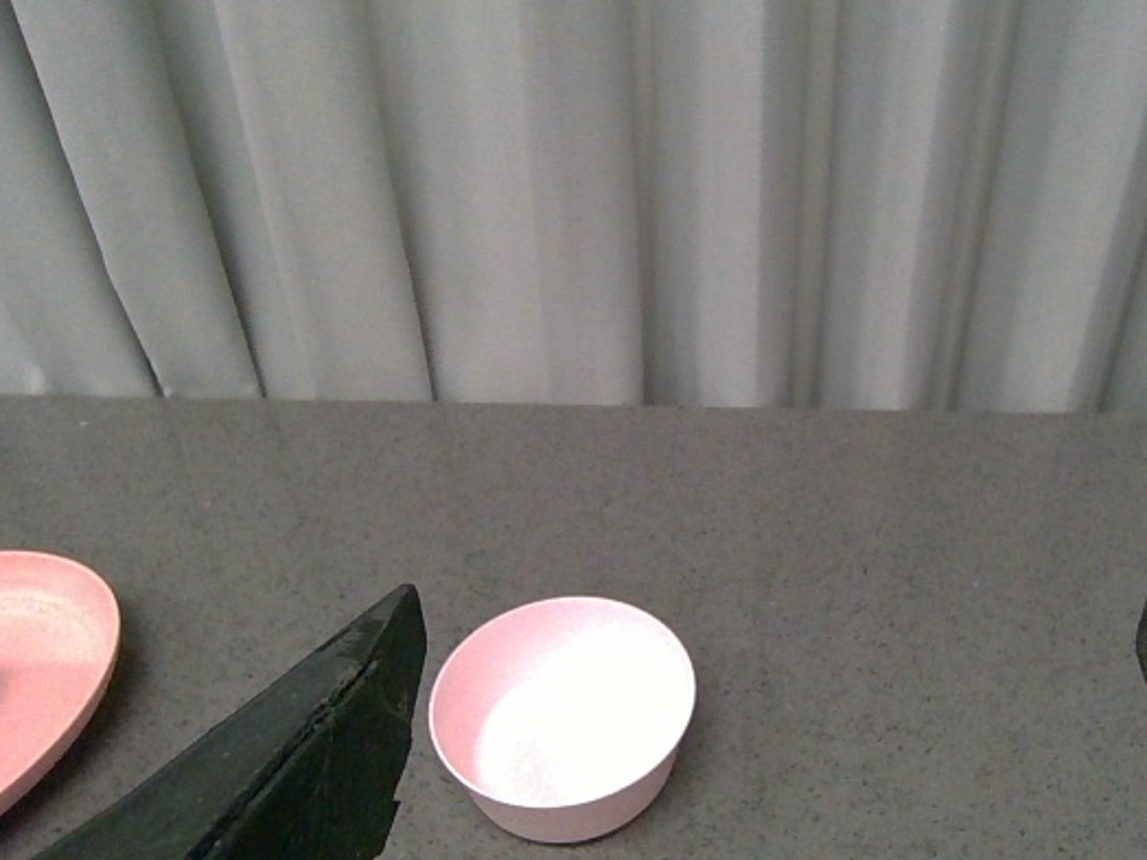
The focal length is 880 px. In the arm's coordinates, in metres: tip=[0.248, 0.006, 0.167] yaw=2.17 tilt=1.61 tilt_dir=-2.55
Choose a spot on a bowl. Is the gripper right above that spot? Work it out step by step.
Bowl: at (585, 806)
Going straight down, the gripper lands: below the picture
Offset right in the picture ≈ -0.059 m
Offset up in the picture ≈ 0.162 m
Picture right, in the arm's axes = (cos(yaw), sin(yaw)) = (cos(2.17), sin(2.17)) = (-0.564, 0.826)
Picture up, in the arm's axes = (-sin(yaw), cos(yaw)) = (-0.826, -0.564)
Move = offset right * picture right + offset up * picture up = -0.059 * (-0.564, 0.826) + 0.162 * (-0.826, -0.564) = (-0.101, -0.140) m
New position = tip + move = (0.248, 0.006) + (-0.101, -0.140) = (0.147, -0.134) m
Distance to move = sqrt((-0.101)^2 + (-0.140)^2) = 0.173 m
Lined up (within 0.02 m)? 0.173 >= 0.02, so no
